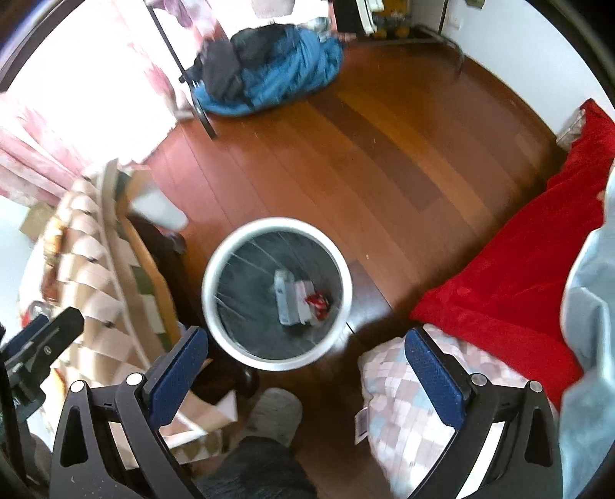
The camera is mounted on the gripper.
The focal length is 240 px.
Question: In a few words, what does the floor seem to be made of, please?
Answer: Reddish-brown wood planks

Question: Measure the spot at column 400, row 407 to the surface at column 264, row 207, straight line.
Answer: The Euclidean distance from the spot at column 400, row 407 to the surface at column 264, row 207 measures 25.0 inches.

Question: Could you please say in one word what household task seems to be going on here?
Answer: Tidying

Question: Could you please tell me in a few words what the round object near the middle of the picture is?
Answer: A lined trash bin

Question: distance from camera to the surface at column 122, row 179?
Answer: Along the camera's viewing axis, the surface at column 122, row 179 is 17.1 inches out.

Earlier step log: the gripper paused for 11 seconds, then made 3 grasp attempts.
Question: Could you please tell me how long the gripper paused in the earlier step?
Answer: The gripper paused for 11 seconds.

